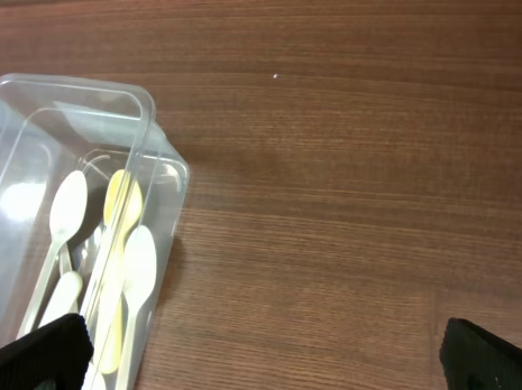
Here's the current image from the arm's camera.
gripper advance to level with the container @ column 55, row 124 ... 22.2 centimetres
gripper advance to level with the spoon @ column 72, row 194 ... 20.6 centimetres
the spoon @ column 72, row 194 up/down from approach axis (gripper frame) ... down: 5.1 centimetres
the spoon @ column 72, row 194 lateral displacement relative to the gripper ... left: 16.3 centimetres
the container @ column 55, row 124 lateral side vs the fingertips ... left
